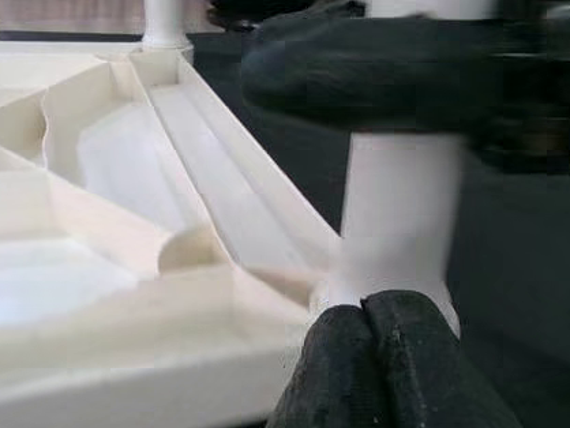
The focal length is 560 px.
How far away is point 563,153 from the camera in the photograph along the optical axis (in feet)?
0.469

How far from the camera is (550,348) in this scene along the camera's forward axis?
231mm

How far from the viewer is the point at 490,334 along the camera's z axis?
239 millimetres

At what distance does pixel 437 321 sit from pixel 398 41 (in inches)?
2.71

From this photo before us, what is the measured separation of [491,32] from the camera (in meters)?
0.126

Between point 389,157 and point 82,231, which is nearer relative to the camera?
point 389,157

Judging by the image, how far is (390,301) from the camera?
8.5 cm

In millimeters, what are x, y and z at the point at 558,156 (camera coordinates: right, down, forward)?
(74, -16, 145)

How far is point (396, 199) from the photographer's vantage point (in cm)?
15.8

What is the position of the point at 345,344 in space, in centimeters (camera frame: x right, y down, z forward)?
(0.8, 1.8, 7.4)

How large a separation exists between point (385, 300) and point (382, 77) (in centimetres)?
5.5

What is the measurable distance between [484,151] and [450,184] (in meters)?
0.014

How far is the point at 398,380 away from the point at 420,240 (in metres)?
0.101

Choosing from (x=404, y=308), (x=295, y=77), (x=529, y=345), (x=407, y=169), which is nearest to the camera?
(x=404, y=308)

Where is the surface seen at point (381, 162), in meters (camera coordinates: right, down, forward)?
(0.027, -0.014, 0.155)

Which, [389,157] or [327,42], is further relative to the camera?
[389,157]

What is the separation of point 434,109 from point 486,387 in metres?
0.076

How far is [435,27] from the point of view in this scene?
0.412 ft

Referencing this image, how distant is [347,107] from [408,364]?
67mm

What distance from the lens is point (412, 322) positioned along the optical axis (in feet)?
0.252

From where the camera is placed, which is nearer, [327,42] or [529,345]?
[327,42]

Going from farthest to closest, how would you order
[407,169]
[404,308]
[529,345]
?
[529,345] → [407,169] → [404,308]

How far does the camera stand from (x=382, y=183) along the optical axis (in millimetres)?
157
